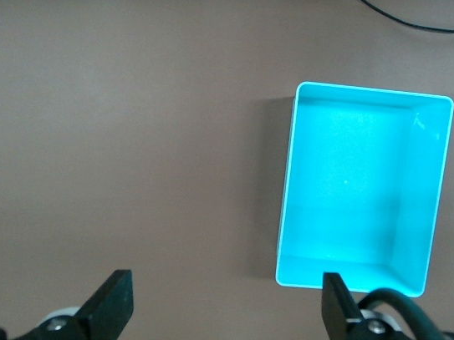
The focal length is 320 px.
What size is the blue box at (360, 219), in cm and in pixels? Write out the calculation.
Physical span: about 31.8 cm
Opposite edges: (353, 290), (375, 89)
Span in the image = sqrt((375 - 353)^2 + (290 - 89)^2) = 202 px
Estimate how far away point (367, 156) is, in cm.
59.0
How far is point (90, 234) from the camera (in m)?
0.61
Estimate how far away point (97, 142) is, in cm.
58.9
